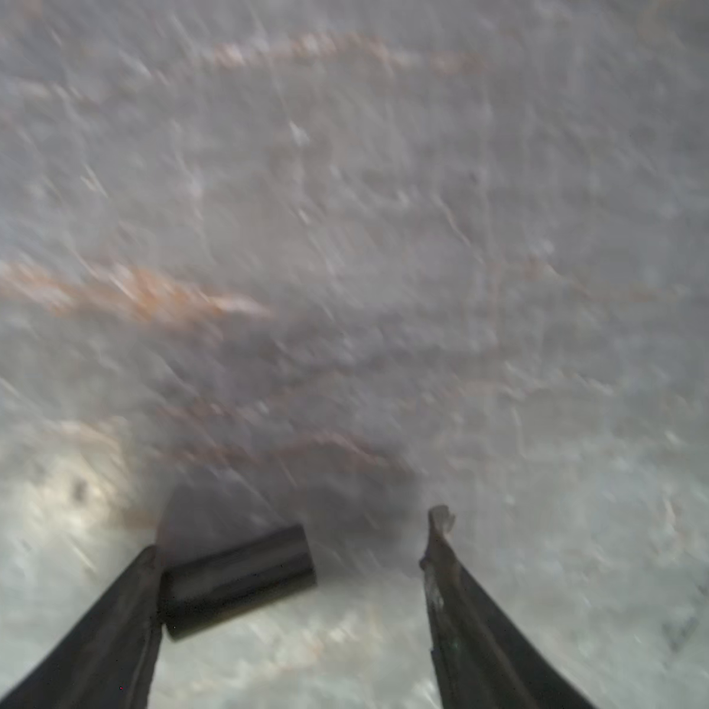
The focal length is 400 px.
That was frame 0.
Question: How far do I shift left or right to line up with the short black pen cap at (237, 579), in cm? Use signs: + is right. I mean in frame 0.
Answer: -1.3

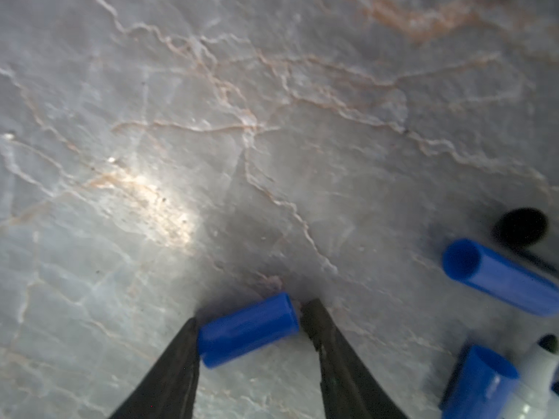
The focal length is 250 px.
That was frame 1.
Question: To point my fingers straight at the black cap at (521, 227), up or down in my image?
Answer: up

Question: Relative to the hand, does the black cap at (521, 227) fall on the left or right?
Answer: right

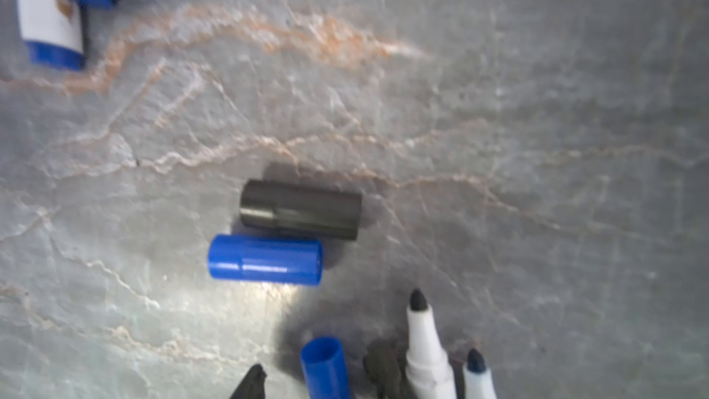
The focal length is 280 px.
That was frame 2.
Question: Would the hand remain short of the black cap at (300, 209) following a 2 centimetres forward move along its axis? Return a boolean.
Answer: false

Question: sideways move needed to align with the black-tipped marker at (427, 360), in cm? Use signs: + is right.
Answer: 3.1

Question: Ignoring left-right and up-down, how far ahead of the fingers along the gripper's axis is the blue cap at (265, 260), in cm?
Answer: 0.8

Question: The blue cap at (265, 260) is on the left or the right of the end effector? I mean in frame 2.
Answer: left

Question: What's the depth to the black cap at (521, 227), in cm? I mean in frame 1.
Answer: 8.0

